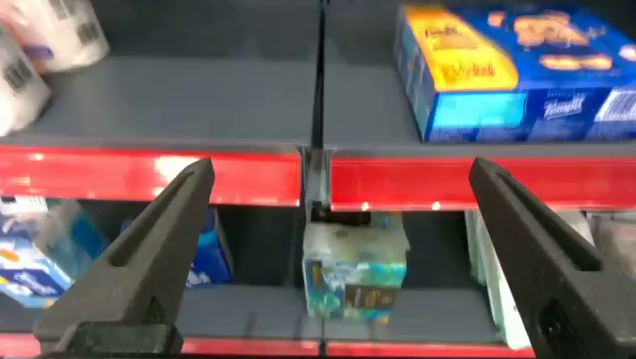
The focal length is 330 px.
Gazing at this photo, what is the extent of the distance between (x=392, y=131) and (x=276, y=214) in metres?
0.50

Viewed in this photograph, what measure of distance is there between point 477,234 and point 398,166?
44.9 cm

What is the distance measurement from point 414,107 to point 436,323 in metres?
0.45

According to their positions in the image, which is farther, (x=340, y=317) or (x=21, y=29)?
(x=340, y=317)

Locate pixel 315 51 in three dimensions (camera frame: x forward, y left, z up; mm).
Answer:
(362, 2, 137)

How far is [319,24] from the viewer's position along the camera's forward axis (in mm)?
416

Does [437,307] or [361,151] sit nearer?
[361,151]

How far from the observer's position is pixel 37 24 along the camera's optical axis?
299 millimetres

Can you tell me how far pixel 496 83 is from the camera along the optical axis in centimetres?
22.1

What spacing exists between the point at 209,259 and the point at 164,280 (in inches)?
20.10

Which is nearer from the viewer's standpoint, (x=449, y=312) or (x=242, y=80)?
(x=242, y=80)

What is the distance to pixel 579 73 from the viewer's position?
0.23 metres

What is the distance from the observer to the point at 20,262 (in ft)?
1.59

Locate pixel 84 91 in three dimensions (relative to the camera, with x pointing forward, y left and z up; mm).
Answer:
(307, 215, 81)

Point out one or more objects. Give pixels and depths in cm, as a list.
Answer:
- tissue pack (520, 63): 23.6 cm
- teal box (353, 268): 44.0 cm

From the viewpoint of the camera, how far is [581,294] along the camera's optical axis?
7.0 centimetres

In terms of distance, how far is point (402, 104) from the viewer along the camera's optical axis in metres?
0.29

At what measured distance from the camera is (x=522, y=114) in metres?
0.23
